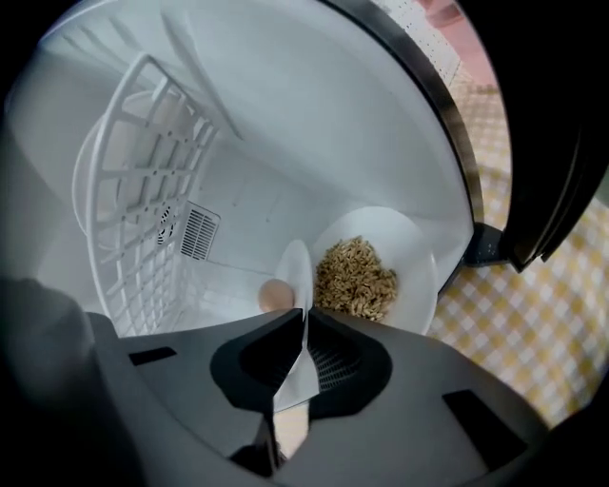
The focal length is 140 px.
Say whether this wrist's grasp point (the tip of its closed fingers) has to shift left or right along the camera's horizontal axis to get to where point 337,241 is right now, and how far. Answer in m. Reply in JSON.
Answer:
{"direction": "right", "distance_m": 0.038}

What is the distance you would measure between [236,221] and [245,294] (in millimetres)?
151

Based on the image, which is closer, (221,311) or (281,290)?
(281,290)

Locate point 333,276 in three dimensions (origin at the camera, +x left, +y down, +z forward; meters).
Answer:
(-0.024, 0.033, 0.128)

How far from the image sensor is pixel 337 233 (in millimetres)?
151

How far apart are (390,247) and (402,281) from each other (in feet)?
0.08

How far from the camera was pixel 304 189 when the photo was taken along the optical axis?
221 millimetres

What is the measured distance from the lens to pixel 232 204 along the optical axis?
0.678 feet

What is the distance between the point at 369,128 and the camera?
0.05 meters

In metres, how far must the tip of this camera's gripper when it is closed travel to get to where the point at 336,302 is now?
0.03

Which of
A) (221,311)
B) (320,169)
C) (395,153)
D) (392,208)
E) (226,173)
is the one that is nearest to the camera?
(395,153)

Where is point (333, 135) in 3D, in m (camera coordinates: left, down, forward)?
(-0.015, -0.058, 0.068)

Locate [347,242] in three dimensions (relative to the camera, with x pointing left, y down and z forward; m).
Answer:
(-0.038, 0.002, 0.132)

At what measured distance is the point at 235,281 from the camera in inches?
10.08

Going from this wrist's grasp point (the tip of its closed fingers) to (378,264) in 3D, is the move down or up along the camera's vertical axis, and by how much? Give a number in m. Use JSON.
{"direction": "up", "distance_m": 0.035}

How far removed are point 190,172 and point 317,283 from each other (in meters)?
0.21

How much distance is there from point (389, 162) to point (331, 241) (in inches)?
4.04

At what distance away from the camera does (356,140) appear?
63 mm

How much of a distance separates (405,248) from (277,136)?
0.422ft

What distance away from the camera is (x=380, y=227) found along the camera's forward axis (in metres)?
0.11

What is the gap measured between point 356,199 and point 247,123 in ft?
0.40

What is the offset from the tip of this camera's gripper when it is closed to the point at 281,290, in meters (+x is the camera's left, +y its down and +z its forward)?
(0.019, -0.003, 0.032)

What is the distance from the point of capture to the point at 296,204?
0.750 ft

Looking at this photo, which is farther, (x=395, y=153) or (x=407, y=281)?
(x=407, y=281)

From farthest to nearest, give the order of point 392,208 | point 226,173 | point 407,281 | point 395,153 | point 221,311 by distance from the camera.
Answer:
point 221,311, point 226,173, point 392,208, point 407,281, point 395,153

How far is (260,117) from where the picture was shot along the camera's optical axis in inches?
3.06

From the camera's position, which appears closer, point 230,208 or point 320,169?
point 320,169
